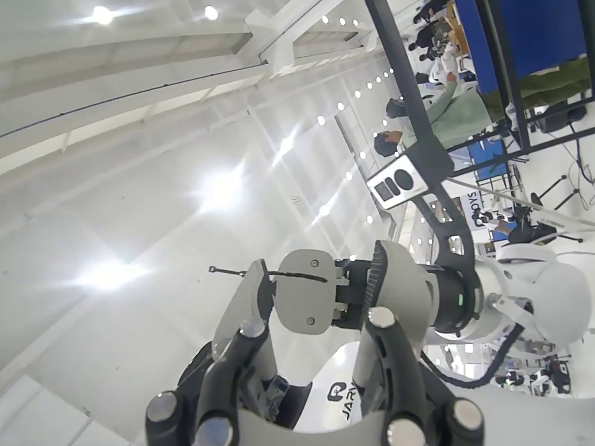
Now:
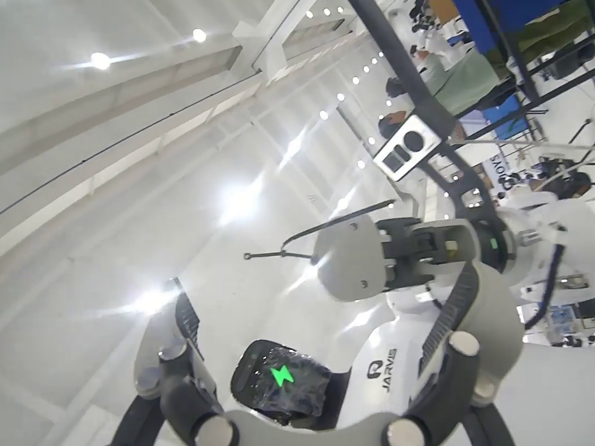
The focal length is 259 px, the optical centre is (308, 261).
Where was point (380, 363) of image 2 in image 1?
[343, 385]
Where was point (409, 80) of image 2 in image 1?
[412, 105]
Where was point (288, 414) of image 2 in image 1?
hidden
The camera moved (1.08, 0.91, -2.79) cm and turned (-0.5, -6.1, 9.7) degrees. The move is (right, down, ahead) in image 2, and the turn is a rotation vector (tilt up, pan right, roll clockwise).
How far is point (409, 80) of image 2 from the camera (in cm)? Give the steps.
Match in image 1: (412, 105)
Lens distortion: small
With the camera's turn undone = (412, 105) rotated by (0.5, 6.1, -9.7) degrees = (416, 76)
Disparity in x = 416 − 409 = 7 px, too small to triangulate
Depth ≈ 107.2 cm
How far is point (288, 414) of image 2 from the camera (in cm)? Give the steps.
Match in image 1: hidden, so can't triangulate
Depth ≈ 51.3 cm
